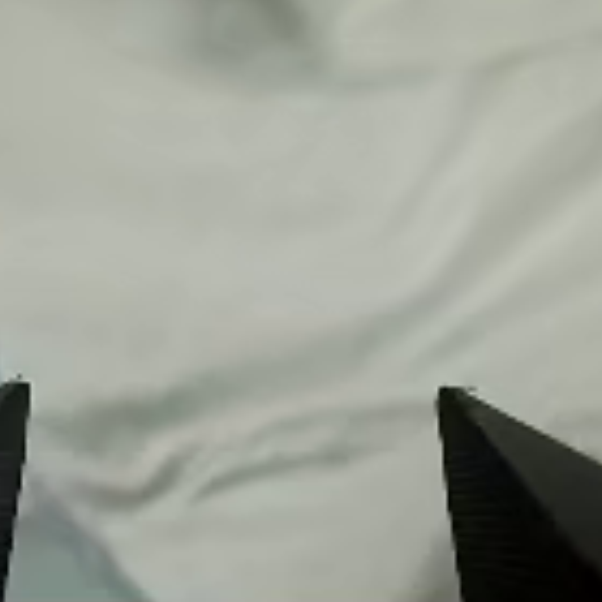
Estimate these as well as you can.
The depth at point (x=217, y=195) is 9.6 inches.
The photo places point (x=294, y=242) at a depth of 10.3 inches.
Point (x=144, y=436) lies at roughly 11.3 inches from the camera.
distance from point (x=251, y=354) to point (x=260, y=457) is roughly 1.7 inches
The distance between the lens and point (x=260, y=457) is 12.2 inches.
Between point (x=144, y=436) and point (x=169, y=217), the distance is 2.9 inches.
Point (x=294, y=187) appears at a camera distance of 9.9 inches.
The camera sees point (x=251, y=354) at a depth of 11.0 inches.
